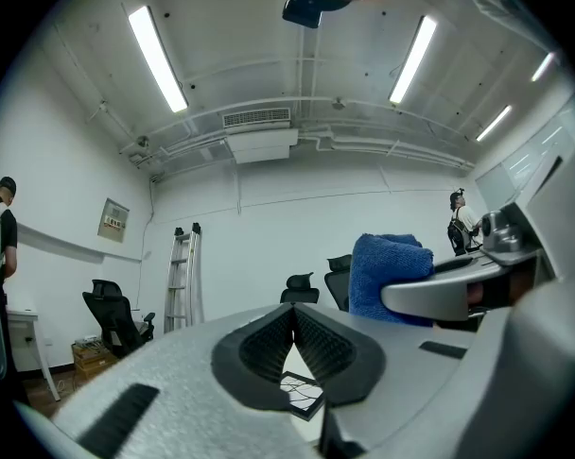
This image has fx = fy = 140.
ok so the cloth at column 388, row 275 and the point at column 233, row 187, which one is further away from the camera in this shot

point at column 233, row 187

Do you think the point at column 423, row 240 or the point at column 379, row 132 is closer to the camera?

point at column 423, row 240

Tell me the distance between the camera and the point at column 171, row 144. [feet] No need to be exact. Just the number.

6

